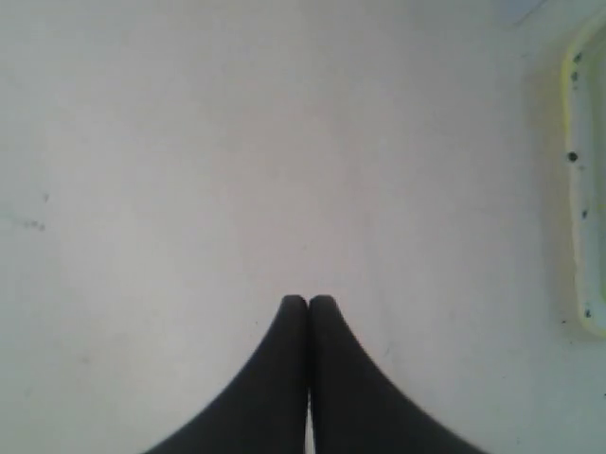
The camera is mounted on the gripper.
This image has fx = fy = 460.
The spot at 449,351 appears at a camera distance of twenty-eight centimetres.
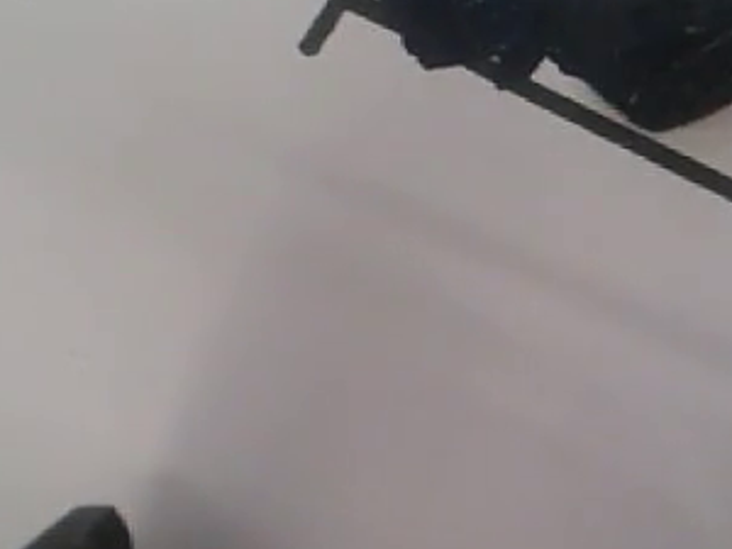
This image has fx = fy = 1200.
The spot at 340,230 appears at a camera distance of fifteen centimetres.
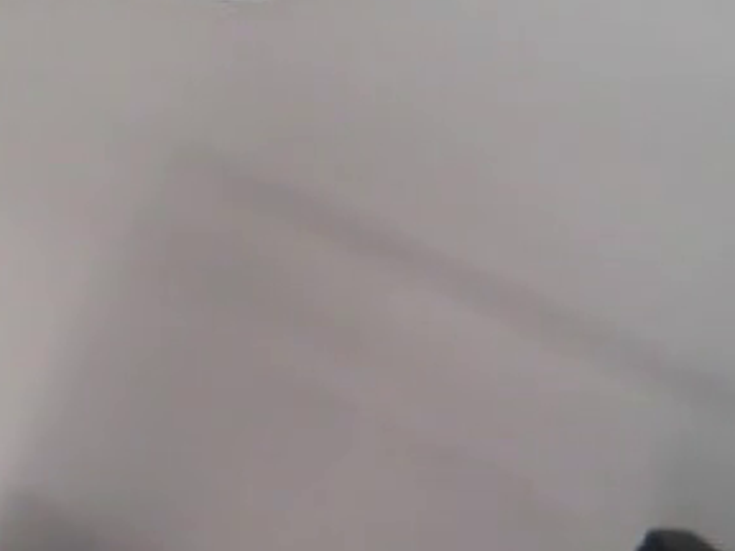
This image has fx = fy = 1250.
The spot at 88,269 appears at a camera distance of fourteen centimetres.
